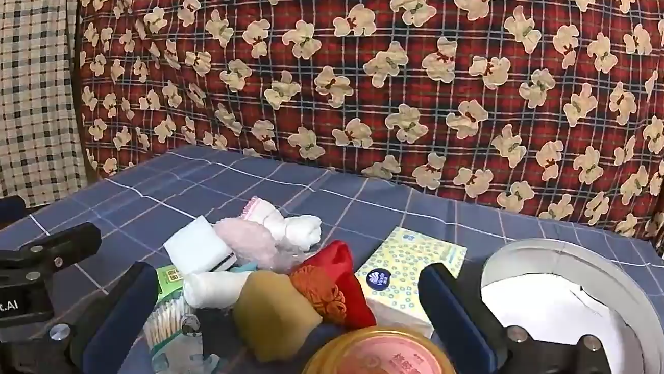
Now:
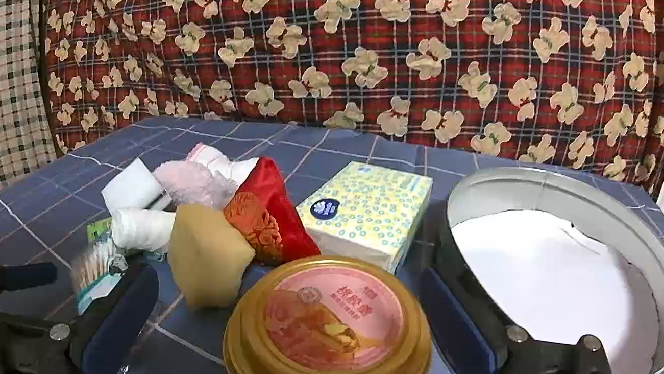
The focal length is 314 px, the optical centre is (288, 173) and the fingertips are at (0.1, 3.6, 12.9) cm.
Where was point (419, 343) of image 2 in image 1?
out of view
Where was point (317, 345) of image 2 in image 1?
out of view
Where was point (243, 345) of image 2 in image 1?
out of view
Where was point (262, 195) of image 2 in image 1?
[332, 272]
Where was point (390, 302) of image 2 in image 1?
[433, 366]
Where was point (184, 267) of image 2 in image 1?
[257, 329]
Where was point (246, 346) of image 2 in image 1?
out of view
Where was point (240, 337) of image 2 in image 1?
out of view
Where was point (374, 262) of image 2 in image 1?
[419, 330]
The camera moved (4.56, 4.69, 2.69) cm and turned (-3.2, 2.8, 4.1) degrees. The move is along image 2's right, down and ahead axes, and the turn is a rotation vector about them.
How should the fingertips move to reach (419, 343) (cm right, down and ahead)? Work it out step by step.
Match in image 1: out of view, so can't triangulate
Depth ≈ 13.3 cm
Right of the camera ≈ 6.7 cm
Down from the camera ≈ 8.6 cm
Offset = (right, down, depth) - fingertips = (6.7, 8.6, 13.3) - (0.1, 3.6, 12.9) = (6.6, 5.0, 0.4) cm
Between the fingers? no
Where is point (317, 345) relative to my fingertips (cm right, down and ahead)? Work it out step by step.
Match in image 1: out of view, so can't triangulate
Depth ≈ 13.5 cm
Right of the camera ≈ 1.4 cm
Down from the camera ≈ 8.2 cm
Offset = (right, down, depth) - fingertips = (1.4, 8.2, 13.5) - (0.1, 3.6, 12.9) = (1.3, 4.6, 0.6) cm
Between the fingers? no
